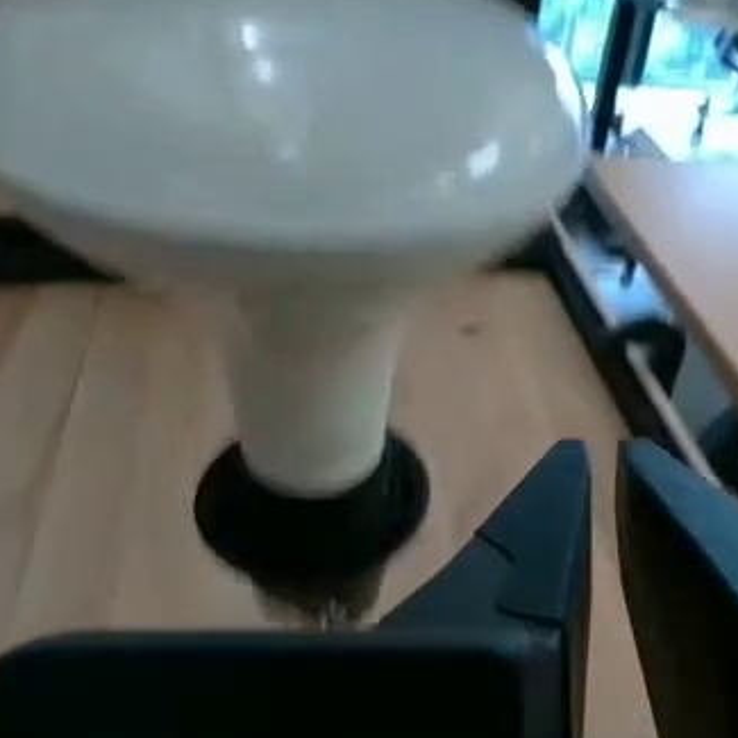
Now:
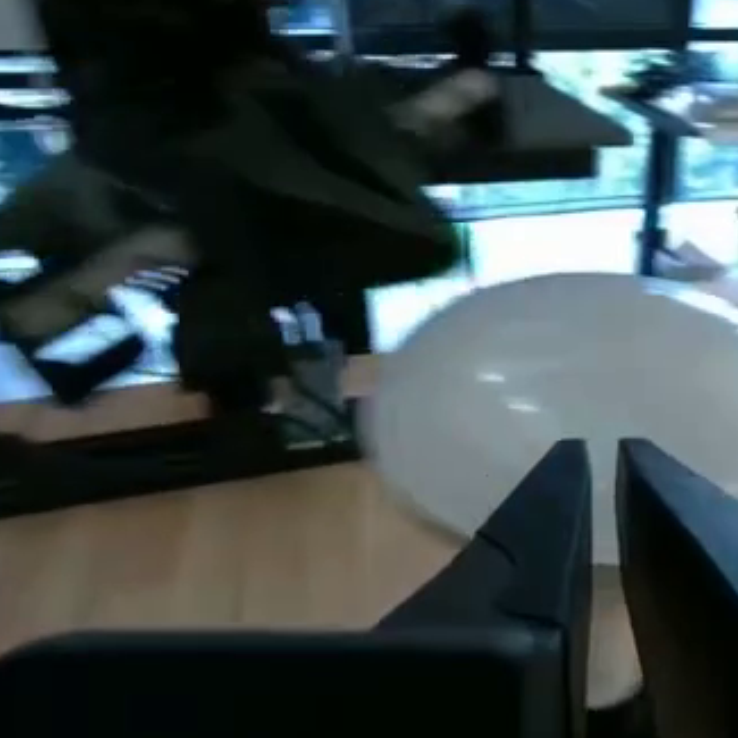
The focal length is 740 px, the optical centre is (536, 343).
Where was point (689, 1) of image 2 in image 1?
out of view
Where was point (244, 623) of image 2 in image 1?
[66, 428]
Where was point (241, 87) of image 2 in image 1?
out of view
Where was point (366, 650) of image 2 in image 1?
on the gripper
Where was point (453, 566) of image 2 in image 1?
on the gripper
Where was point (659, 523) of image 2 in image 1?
on the gripper
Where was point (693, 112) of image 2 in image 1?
out of view
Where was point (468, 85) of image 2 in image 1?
out of view
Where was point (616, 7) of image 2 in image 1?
out of view
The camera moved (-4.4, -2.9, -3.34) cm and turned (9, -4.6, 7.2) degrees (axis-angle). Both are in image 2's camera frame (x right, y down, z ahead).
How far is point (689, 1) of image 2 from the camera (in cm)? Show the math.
In image 1: out of view, so can't triangulate
Depth by eye ≈ 303.9 cm
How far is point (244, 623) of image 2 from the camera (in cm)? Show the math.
In image 1: (66, 428)
Lens distortion: small
With the camera's turn undone = (66, 428) rotated by (-9, 4.6, -7.2) degrees = (151, 597)
Disparity in x = 151 − 244 = -93 px
Pixels from centre = 151 − 536 = -385 px
Depth = (focal length × move right − pixels from centre × move ahead) / disparity = (740 × (-4.4) − (-385) × (-3.34)) / (-93) = (-3256 − 1285.9) / (-93) = -4541.9 / (-93) = 48.8 cm
